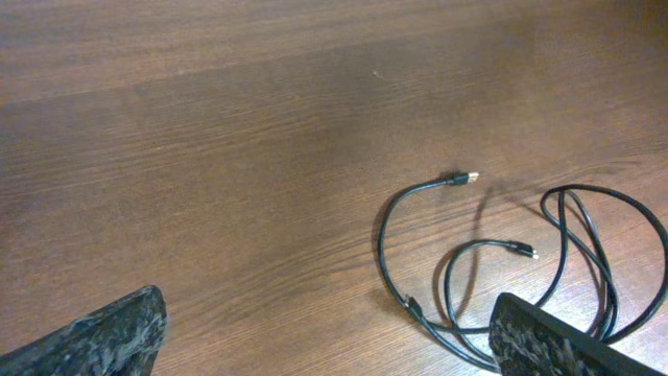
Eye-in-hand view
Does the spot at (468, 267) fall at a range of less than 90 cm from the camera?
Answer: yep
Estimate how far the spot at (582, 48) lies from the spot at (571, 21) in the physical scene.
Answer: 5.4 cm
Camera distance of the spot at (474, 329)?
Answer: 35.3 cm
